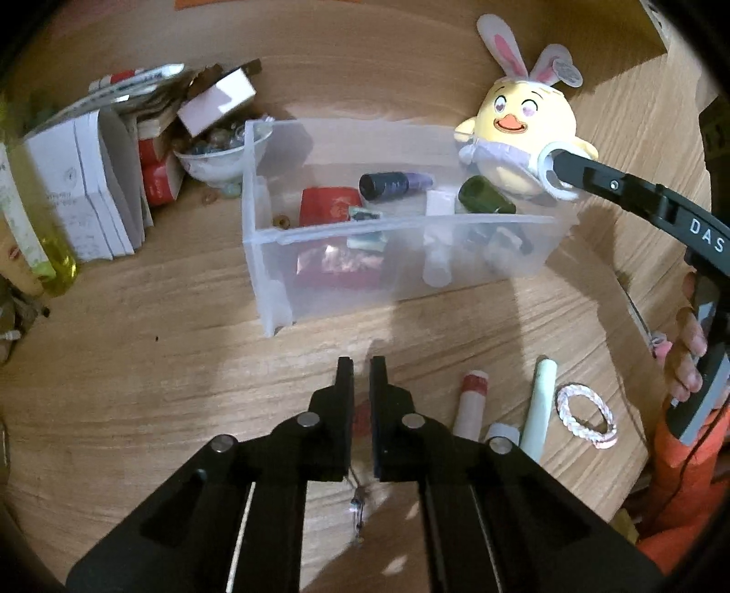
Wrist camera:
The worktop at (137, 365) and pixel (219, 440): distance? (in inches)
4.8
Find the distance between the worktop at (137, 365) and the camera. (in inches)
5.2
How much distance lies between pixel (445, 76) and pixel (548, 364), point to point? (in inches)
15.0
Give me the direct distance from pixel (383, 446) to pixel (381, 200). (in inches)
9.2
